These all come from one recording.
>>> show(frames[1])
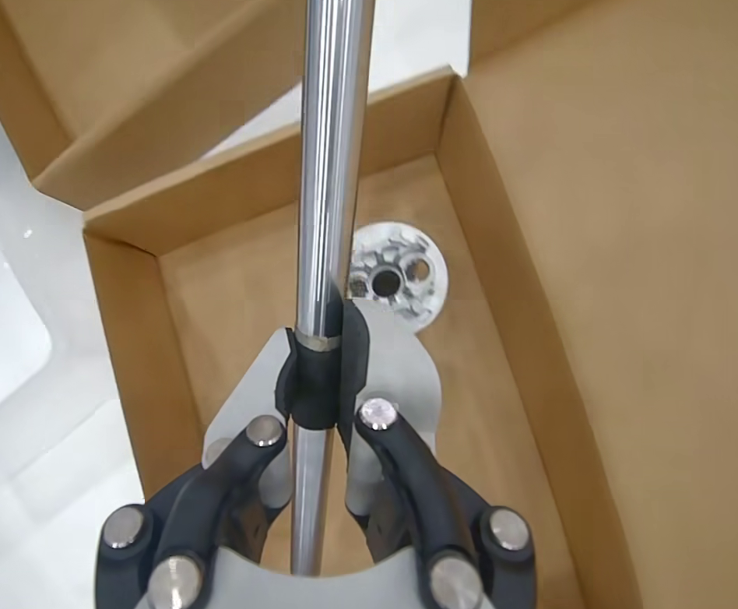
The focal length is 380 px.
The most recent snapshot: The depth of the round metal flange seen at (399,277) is 17.8 centimeters.
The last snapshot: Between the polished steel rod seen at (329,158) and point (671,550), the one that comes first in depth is the polished steel rod seen at (329,158).
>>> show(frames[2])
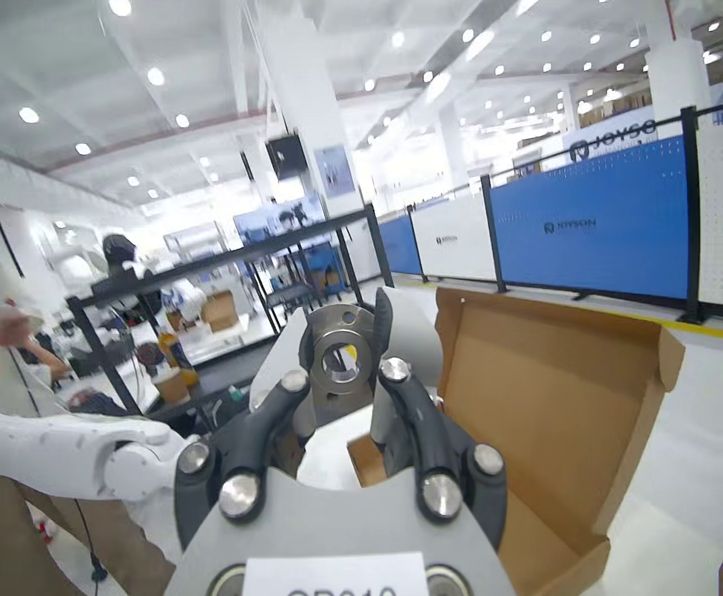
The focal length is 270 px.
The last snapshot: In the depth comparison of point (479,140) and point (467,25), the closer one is point (467,25).
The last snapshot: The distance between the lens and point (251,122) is 402.8 centimeters.
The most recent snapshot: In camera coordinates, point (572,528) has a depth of 28.1 centimeters.
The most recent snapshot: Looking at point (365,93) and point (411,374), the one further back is point (365,93).
